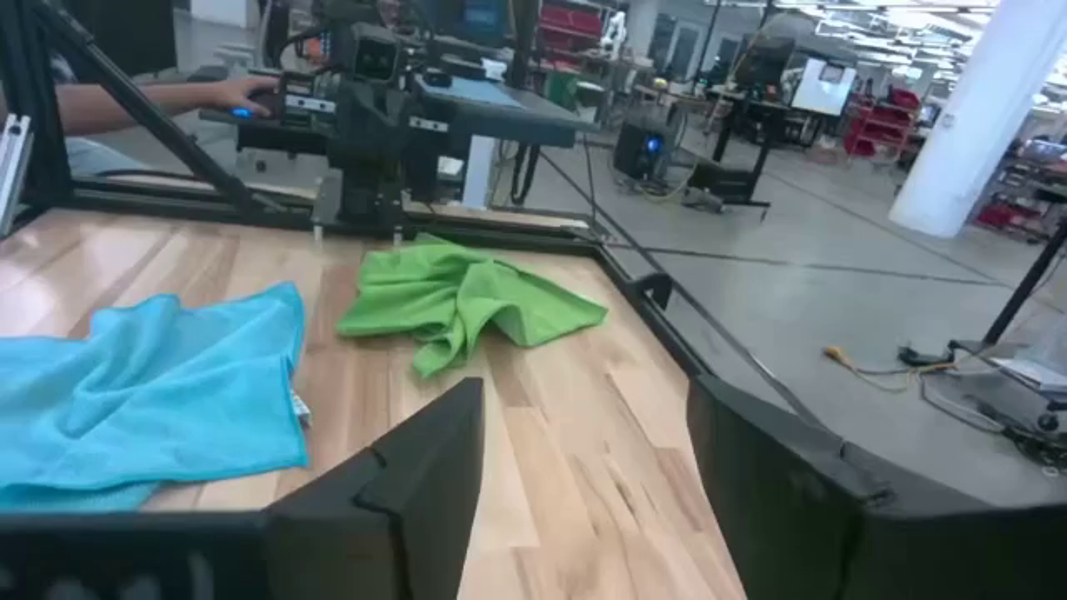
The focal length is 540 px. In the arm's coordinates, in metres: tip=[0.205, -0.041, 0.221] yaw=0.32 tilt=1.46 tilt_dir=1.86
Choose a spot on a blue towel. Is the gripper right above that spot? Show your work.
Blue towel: pixel (145, 405)
Going straight down, the gripper lands: below the image
Error right in the image ≈ -0.242 m
Error up in the image ≈ 0.227 m
Image right, in the arm's axes = (cos(yaw), sin(yaw)) = (cos(0.32), sin(0.32)) = (0.949, 0.315)
Image up, in the arm's axes = (-sin(yaw), cos(yaw)) = (-0.315, 0.949)
Move = error right × image right + error up × image up = -0.242 × (0.949, 0.315) + 0.227 × (-0.315, 0.949) = (-0.301, 0.139) m
Goal = tip + move = (0.205, -0.041) + (-0.301, 0.139) = (-0.096, 0.098) m
Distance to move = √((-0.301)² + 0.139²) = 0.332 m
Lined up (within 0.02 m)? 0.332 ≥ 0.02, so no
